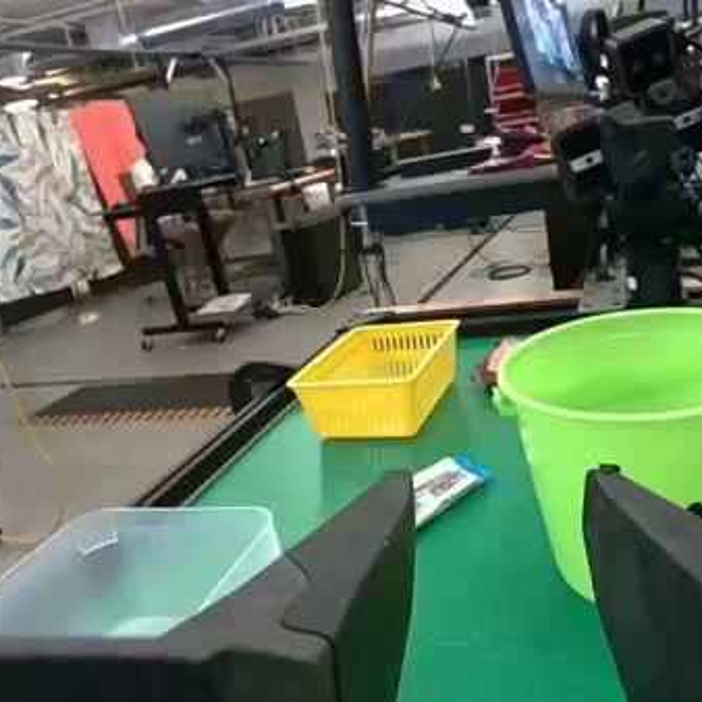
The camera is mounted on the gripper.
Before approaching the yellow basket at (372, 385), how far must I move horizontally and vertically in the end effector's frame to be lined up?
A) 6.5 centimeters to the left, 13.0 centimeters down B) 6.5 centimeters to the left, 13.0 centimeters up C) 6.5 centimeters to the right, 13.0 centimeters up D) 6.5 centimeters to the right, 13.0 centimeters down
A
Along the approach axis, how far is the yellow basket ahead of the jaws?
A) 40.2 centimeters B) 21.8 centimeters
A
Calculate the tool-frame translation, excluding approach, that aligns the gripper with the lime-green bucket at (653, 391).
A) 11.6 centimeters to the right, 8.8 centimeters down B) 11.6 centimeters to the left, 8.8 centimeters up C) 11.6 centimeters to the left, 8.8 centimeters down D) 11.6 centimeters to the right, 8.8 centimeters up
A
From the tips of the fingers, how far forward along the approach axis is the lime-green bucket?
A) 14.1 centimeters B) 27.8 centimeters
B
